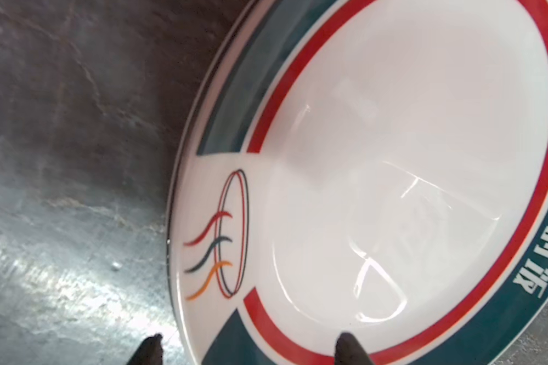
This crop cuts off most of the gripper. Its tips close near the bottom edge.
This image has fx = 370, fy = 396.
Going by the hand-eye camera, the hand must shift toward the teal-rimmed plate at (382, 172) up.
The left/right displacement of the teal-rimmed plate at (382, 172) relative to the tool tip is 2.0 inches right.
The teal-rimmed plate at (382, 172) lies ahead of the gripper tips, along the gripper axis, by 2.3 inches.
